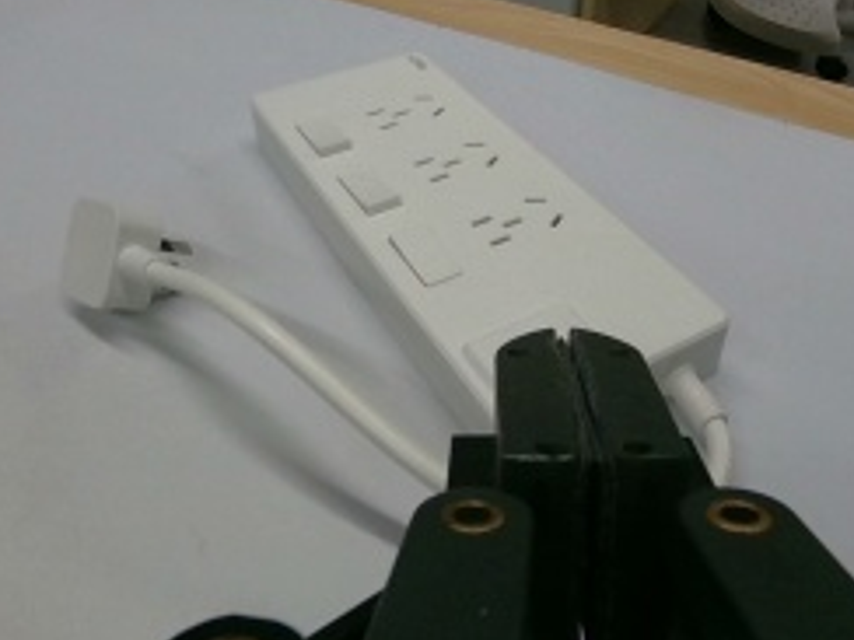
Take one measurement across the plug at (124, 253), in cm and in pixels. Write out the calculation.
True size ≈ 3.2 cm
Endpoints: (106, 309), (137, 216)
Apparent size = sqrt((137 - 106)^2 + (309 - 216)^2) = 98 px
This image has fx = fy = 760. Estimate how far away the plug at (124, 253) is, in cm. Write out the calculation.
Depth = focal length * true size / apparent size = 760 * 3.2 / 98 = 24.8 cm
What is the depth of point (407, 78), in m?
0.34
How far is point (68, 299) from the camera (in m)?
0.28
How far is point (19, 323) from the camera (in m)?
0.27
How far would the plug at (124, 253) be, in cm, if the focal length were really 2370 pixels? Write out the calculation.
Depth = focal length * true size / apparent size = 2370 * 3.2 / 98 = 77.4 cm
